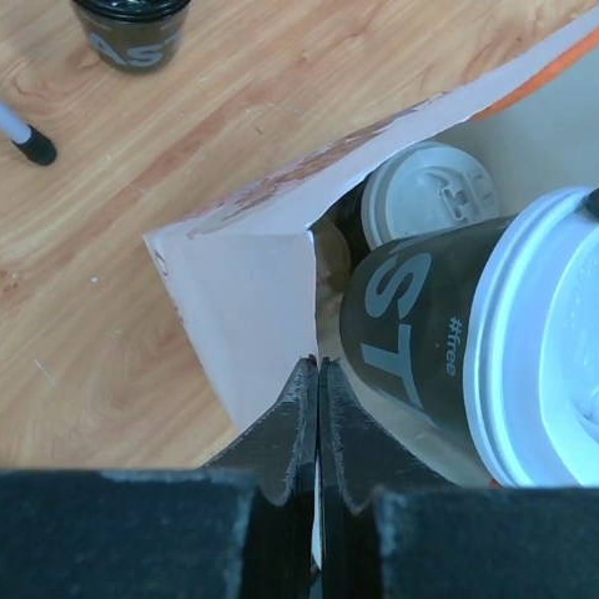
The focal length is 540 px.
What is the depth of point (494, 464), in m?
0.137
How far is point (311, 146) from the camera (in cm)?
43.2
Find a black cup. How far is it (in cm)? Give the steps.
Pixel: (132, 28)
Edge pixels: (86, 36), (180, 36)
Size in the image = 180 - 86 = 94 px
Real size ≈ 5.9 cm
Distance from the camera = focal length × real size / size in the image = 540 × 5.9 / 94 = 33.9 cm
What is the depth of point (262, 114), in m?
0.423
